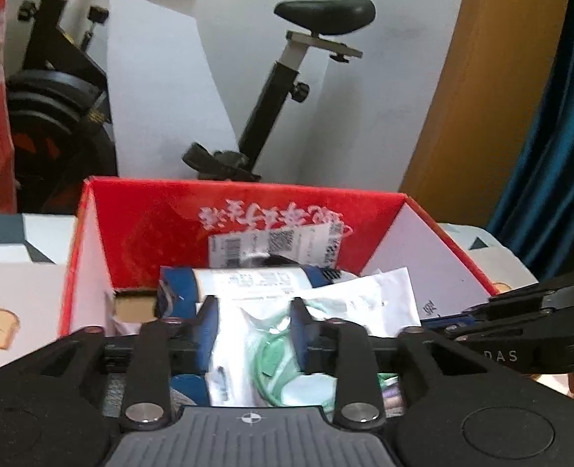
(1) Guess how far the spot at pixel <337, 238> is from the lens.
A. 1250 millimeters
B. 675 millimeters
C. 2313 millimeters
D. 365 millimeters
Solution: D. 365 millimeters
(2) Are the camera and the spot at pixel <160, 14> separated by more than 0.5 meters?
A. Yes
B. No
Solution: A. Yes
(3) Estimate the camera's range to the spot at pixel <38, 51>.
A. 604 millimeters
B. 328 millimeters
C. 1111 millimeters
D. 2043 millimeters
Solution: A. 604 millimeters
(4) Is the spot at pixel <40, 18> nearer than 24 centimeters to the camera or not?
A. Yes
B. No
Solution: B. No
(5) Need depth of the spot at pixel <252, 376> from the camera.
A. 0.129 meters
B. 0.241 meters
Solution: B. 0.241 meters
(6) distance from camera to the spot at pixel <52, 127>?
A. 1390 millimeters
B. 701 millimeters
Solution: B. 701 millimeters
